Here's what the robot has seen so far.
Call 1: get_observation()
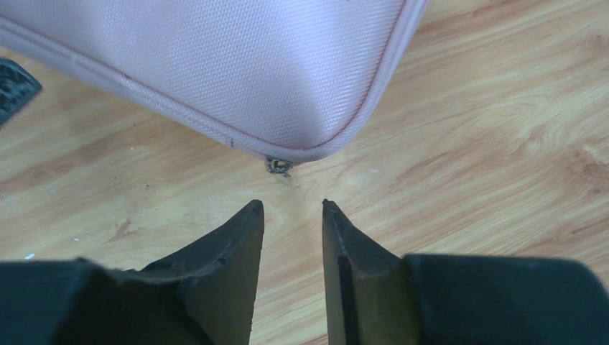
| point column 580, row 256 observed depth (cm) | 24 |
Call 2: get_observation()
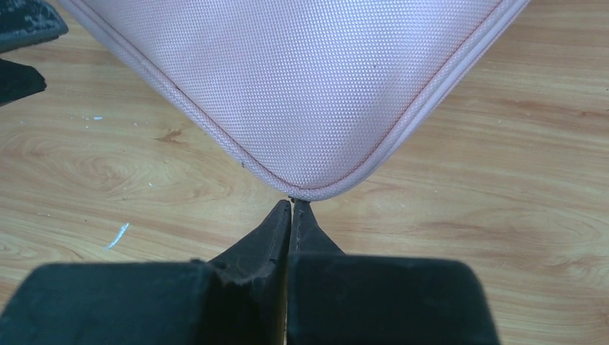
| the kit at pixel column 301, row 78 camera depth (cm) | 13 |
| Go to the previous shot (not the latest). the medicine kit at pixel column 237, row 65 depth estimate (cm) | 13 |
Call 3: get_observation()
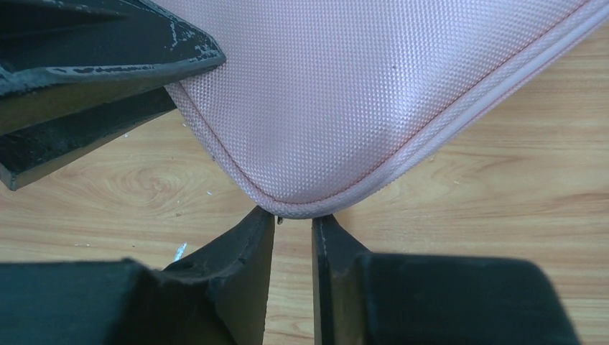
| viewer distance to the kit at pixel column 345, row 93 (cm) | 12 |
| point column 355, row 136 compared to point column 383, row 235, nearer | point column 355, row 136 |
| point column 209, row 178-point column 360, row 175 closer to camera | point column 360, row 175 |
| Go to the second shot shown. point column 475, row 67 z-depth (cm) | 22 |
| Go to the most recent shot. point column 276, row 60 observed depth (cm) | 12 |
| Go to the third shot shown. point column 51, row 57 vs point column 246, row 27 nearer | point column 51, row 57 |
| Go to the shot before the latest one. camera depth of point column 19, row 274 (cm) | 28 |
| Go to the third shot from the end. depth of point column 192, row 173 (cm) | 23 |
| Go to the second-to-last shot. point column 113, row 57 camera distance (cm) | 27 |
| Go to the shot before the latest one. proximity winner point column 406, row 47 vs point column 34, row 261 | point column 406, row 47 |
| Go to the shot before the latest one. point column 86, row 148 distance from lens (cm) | 27 |
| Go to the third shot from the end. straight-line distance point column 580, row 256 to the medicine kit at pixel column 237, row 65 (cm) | 29 |
